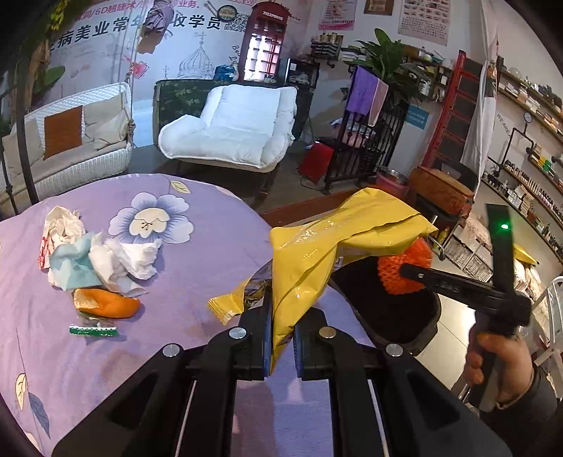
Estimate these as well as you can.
So how far away from us is the yellow wrapper located at 317,253 in this picture?
Answer: 0.097 metres
From the viewpoint of this shot, is the surface at 155,87 under 0.8 metres away? Return a boolean.
Answer: false
What distance separates the surface at 223,192 from the camera?
Answer: 0.377 metres
Compute the depth of the surface at 441,357 in camera coordinates.
Answer: 0.769 metres
Depth of the surface at 236,336 from the viewer?
Answer: 0.073 metres
From the camera's viewpoint, is the surface at 315,168 closer in than the surface at 114,336? Return a boolean.
Answer: false
what depth is the surface at 234,139 at
Answer: 1.158 metres
Distance, the yellow wrapper located at 317,253 to the surface at 114,336?
Answer: 0.210 metres
